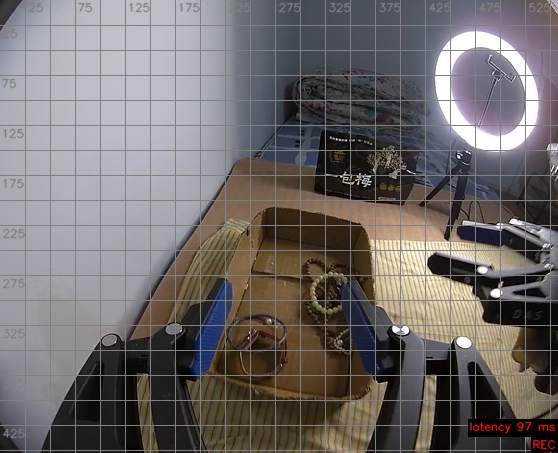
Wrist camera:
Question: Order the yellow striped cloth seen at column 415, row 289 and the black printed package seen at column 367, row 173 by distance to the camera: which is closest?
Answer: yellow striped cloth

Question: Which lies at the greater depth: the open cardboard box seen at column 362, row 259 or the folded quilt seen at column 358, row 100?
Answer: folded quilt

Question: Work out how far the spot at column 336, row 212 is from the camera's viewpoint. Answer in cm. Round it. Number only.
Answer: 48

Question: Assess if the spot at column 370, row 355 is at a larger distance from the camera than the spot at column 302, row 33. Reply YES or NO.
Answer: NO

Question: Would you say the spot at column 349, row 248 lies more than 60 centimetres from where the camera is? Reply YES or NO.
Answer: NO

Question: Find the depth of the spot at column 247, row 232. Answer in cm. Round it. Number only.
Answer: 32

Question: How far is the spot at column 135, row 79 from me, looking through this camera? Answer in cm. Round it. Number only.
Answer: 21

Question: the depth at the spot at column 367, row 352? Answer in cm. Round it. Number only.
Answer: 7

